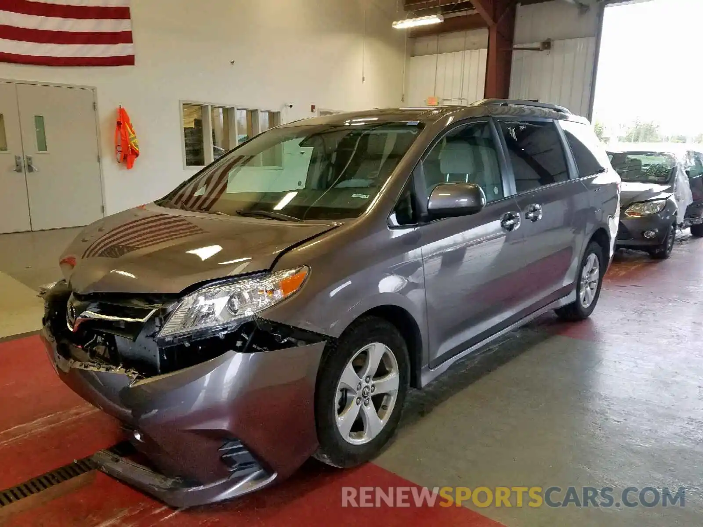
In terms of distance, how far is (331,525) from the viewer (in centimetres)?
201

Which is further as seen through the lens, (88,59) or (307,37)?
(307,37)

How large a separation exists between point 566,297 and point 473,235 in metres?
1.64

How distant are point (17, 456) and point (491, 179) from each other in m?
2.75

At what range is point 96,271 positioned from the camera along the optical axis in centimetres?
204

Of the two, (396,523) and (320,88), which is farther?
(320,88)

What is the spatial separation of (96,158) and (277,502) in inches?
350

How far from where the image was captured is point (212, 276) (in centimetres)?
187

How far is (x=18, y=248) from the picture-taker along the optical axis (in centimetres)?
751

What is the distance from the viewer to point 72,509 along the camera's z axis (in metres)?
2.09

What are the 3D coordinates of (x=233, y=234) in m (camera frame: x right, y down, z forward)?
(-0.48, -0.12, 2.18)

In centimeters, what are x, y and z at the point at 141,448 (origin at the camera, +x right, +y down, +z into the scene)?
(-77, 68, 198)

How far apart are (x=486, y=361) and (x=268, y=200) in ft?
6.19

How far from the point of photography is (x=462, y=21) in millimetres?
14805

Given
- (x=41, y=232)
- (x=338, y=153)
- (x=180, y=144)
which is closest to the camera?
(x=338, y=153)

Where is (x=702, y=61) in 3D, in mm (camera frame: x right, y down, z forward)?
(7519, -4321, 11484)

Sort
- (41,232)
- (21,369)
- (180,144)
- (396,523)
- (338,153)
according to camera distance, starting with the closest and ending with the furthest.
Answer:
(396,523) < (338,153) < (21,369) < (41,232) < (180,144)

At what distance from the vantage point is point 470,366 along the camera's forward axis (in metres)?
3.50

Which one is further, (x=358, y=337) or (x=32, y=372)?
(x=32, y=372)

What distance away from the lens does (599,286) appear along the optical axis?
452cm

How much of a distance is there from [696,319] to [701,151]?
652 cm

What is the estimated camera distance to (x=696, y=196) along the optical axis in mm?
8852

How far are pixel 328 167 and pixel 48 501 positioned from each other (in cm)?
195
